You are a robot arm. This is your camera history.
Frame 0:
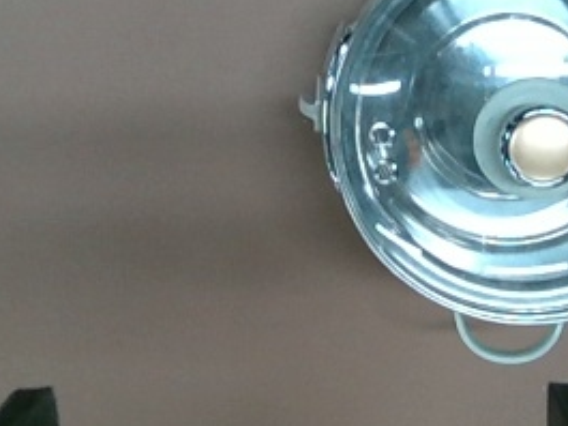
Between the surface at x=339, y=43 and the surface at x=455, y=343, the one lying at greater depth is the surface at x=455, y=343.
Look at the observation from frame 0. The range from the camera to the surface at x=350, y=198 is 508 millimeters.
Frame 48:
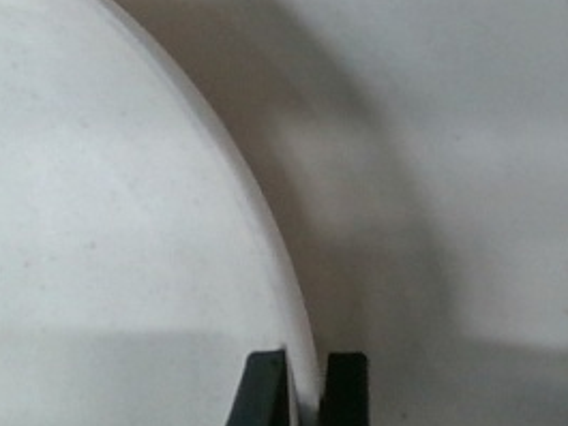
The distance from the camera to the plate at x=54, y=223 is 197 millimeters.
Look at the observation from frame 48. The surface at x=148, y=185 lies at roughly 182 millimeters from the camera.
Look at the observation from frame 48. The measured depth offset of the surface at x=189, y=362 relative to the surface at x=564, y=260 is 43 millimeters.
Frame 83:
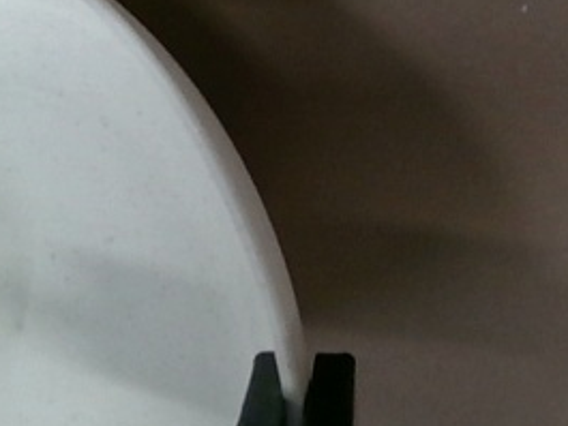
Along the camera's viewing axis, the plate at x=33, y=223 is 234 millimeters out.
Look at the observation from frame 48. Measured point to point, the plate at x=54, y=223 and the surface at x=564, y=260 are 115 millimeters apart.
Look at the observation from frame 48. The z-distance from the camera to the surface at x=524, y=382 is 154 millimeters.
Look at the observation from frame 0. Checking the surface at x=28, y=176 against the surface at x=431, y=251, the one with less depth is the surface at x=431, y=251.
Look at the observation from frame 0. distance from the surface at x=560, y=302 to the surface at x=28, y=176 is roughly 414 millimeters
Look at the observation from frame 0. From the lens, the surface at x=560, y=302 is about 511 millimeters away.
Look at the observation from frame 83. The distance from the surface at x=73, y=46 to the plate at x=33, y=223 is 57 millimeters.
